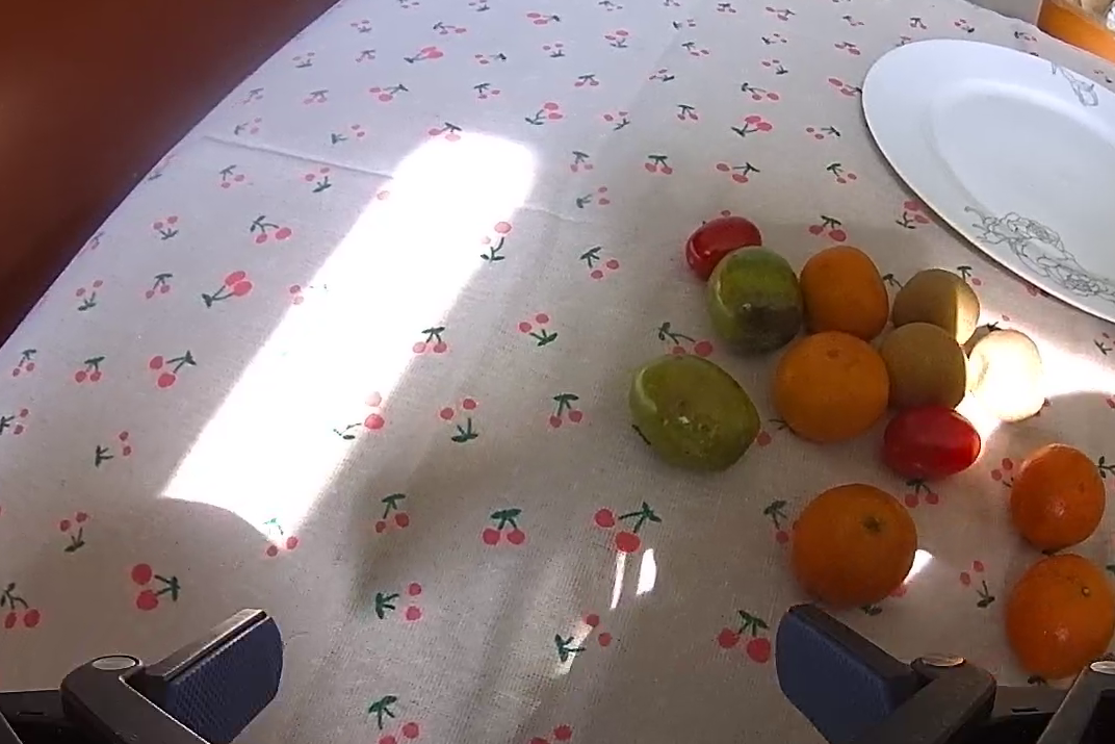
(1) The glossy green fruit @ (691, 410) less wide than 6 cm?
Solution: Yes.
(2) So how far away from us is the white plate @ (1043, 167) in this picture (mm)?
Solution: Approximately 284 mm.
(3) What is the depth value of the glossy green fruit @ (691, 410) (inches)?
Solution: Approximately 7.8 in.
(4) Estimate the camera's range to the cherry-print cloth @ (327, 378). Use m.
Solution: Approximately 0.232 m.
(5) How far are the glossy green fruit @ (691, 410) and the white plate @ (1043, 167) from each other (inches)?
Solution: Approximately 9.4 in.
